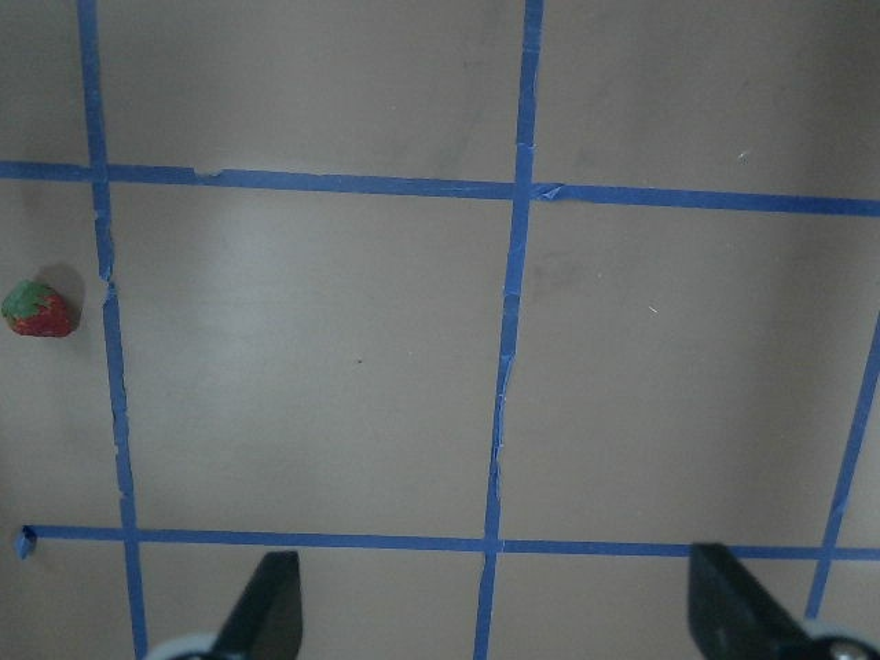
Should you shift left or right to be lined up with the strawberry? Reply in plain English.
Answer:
It's left for the strawberry.
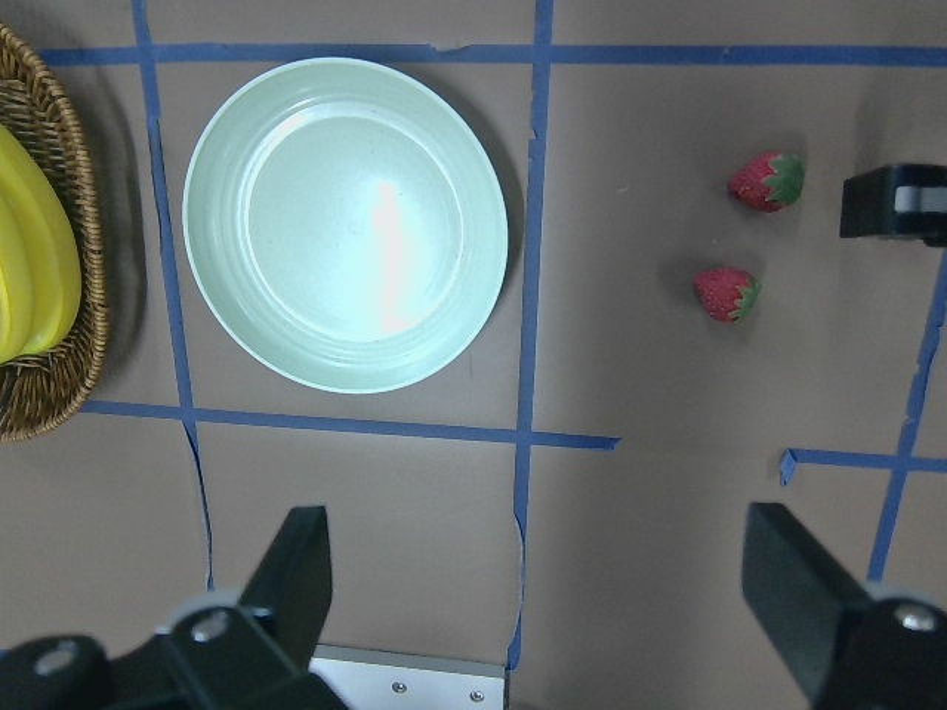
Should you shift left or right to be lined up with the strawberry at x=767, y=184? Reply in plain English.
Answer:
It's right for the strawberry at x=767, y=184.
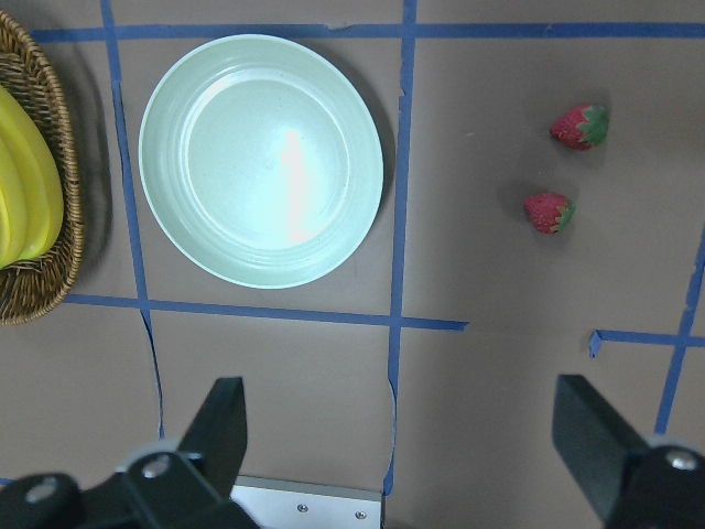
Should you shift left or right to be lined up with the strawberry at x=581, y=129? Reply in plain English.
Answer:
It's right for the strawberry at x=581, y=129.
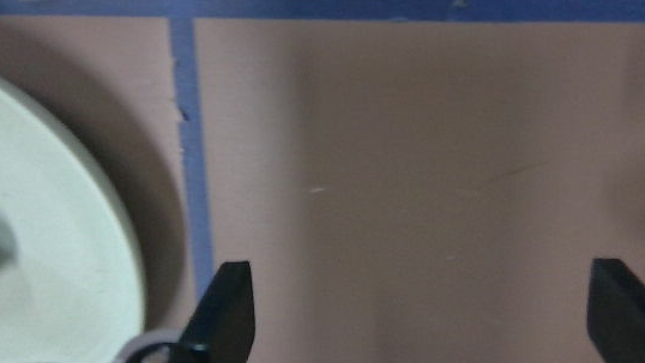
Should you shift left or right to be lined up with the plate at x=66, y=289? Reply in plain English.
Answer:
It's left for the plate.
